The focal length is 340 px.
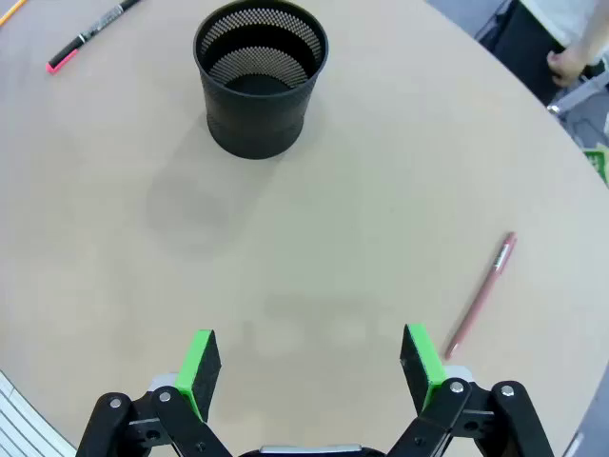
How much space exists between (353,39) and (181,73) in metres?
0.173

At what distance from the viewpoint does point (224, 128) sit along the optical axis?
0.235 metres

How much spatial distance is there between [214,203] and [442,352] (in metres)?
0.231

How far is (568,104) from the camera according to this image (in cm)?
77.2

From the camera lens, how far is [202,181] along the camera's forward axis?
26.7cm

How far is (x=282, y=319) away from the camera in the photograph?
260 mm

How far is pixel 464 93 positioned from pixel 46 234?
42.9 centimetres

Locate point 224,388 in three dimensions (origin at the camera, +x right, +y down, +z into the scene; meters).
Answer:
(-0.062, 0.118, 0.245)

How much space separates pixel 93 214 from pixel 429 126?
12.30 inches

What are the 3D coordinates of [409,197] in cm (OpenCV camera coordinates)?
(9.2, -3.4, 29.2)

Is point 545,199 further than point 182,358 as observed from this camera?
Yes

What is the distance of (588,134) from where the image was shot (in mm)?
1342

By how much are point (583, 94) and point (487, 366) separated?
93.8 centimetres

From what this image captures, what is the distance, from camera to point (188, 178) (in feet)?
0.871

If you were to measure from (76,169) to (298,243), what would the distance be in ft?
0.667

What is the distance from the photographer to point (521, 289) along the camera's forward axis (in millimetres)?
298

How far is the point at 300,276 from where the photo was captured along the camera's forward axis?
0.267 metres

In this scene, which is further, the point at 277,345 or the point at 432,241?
the point at 432,241

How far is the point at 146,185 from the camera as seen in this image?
0.259 metres

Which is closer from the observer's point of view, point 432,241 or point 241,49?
point 241,49

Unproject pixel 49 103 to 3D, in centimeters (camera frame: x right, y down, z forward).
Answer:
(-24.9, -12.9, 25.3)
